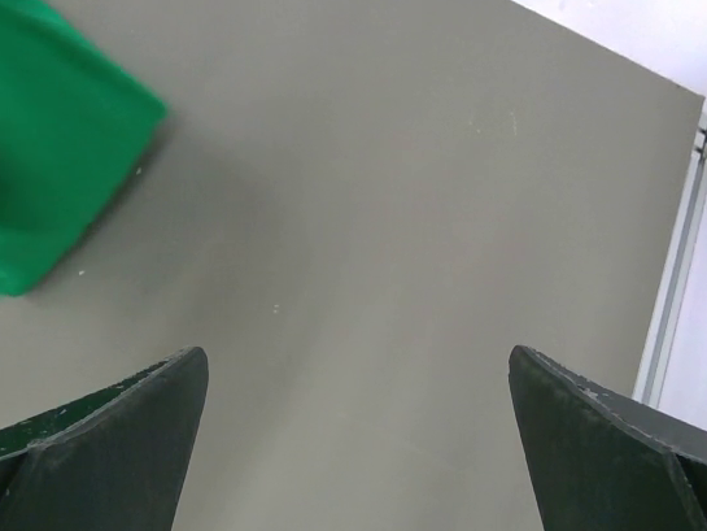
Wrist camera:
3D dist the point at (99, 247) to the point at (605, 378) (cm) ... 48.5
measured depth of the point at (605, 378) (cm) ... 47.9
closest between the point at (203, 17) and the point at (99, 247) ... point at (99, 247)
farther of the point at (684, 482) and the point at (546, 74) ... point at (546, 74)
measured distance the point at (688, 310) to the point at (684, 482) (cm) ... 58.0
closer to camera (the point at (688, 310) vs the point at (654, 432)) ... point at (654, 432)
